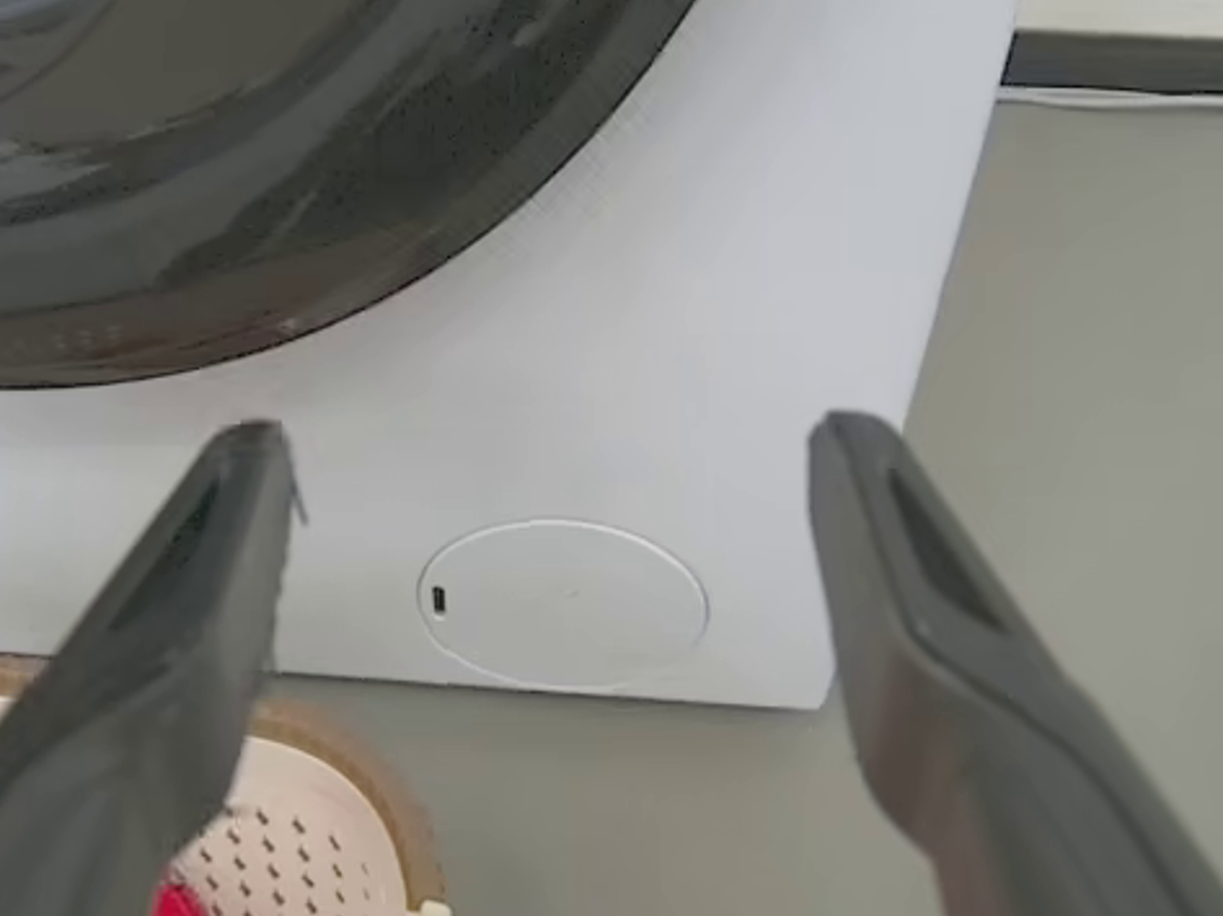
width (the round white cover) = 111 mm
